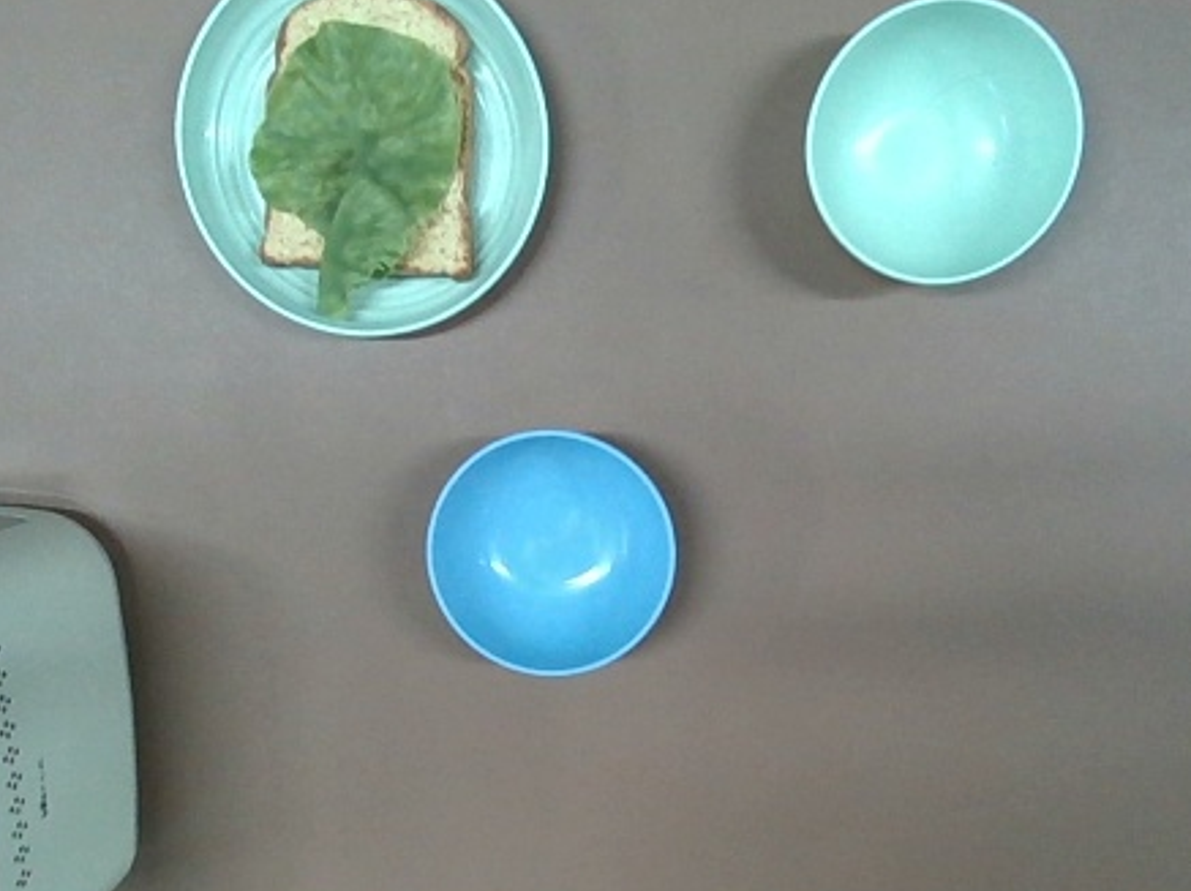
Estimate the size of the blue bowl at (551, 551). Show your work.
True size ≈ 13.8 cm
Opposite edges: (426, 554), (677, 554)
Size in pixels = 677 - 426 = 251 px
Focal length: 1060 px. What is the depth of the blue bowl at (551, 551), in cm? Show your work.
Depth = focal length * true size / size in pixels = 1060 * 13.8 / 251 = 58.3 cm
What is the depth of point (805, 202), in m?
0.578
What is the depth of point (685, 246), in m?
0.586
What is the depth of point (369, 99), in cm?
54.7
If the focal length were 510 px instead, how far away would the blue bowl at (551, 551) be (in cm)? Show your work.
Depth = focal length * true size / size in pixels = 510 * 13.8 / 251 = 28.0 cm
